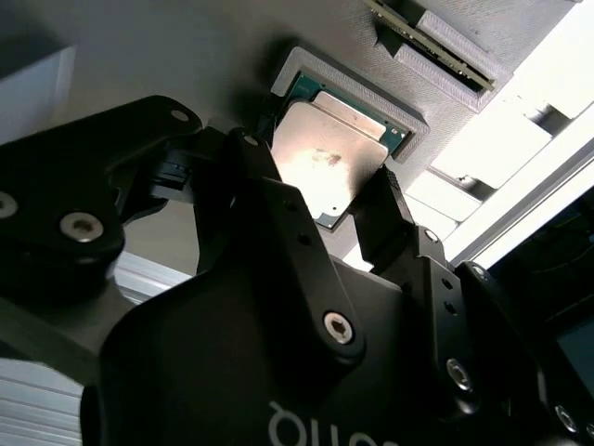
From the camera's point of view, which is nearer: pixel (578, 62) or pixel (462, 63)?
pixel (462, 63)

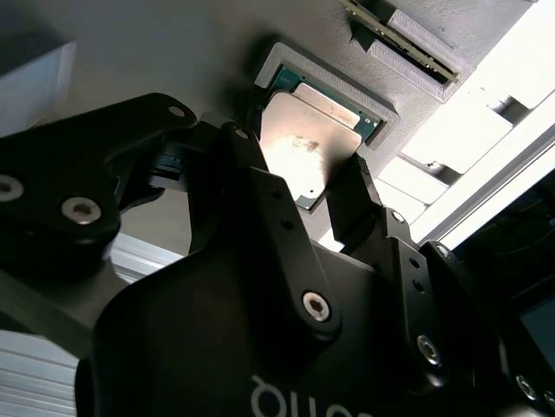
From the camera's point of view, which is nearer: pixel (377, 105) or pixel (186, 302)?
pixel (186, 302)

